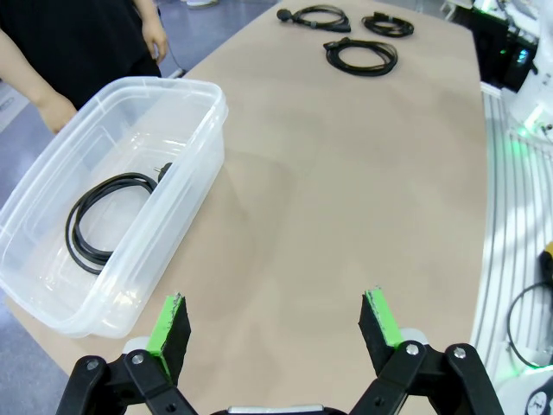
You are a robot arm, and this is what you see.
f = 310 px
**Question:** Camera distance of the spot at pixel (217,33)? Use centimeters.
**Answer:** Around 257.2 cm

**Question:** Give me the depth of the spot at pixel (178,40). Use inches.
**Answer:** Around 100.8 in

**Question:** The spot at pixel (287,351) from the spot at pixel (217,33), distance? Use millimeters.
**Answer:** Around 2966 mm

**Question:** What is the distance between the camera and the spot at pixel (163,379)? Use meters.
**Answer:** Around 0.081 m

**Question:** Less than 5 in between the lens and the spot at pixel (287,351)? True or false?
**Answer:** False

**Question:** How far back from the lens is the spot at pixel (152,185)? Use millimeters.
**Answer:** Around 389 mm

